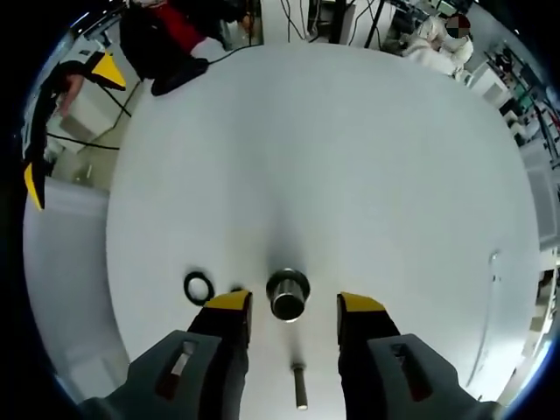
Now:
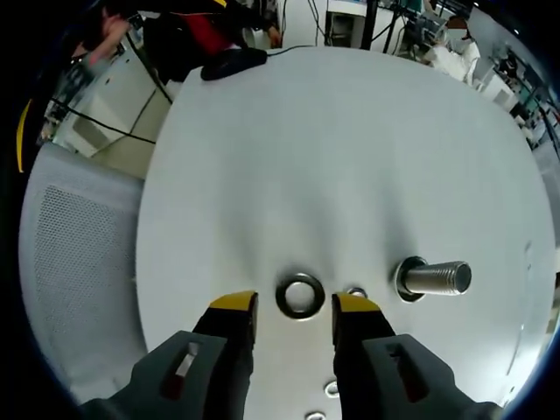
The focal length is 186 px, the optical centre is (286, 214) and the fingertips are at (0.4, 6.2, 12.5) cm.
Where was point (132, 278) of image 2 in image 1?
[106, 274]
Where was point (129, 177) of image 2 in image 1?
[95, 190]
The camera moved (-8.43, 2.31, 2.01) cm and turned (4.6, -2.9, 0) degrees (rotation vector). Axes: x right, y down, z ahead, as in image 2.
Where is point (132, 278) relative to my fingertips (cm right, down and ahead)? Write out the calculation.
In image 1: (106, 274)
Lens distortion: too large to triangulate
Estimated depth: about 14.0 cm
Right of the camera: about -16.6 cm
Down from the camera: about 6.9 cm
From the fingertips = (right, down, depth) - fingertips = (-16.6, 6.9, 14.0) - (0.4, 6.2, 12.5) = (-17.0, 0.7, 1.5) cm
Between the fingers? no
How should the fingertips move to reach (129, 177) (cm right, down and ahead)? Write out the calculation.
In image 1: (95, 190)
Lens distortion: significant, but it mostly cancels in the depth
Corrected for the turn = (95, 190) rotated by (-4.6, 2.9, 0) degrees = (115, 206)
Shift in y = 206 - 177 = 29 px
Pixels from centre = 206 - 214 = -8 px
Depth = (focal length * move down - pixels from centre * move ahead) / shift = (186 * 2.31 - (-8) * 2.01) / 29 = (429.66 - (-16.08)) / 29 = 445.74 / 29 = 15.4 cm
Right of the camera: about -18.2 cm
Down from the camera: about -4.4 cm
From the fingertips = (right, down, depth) - fingertips = (-18.2, -4.4, 15.4) - (0.4, 6.2, 12.5) = (-18.6, -10.6, 2.9) cm
Between the fingers? no
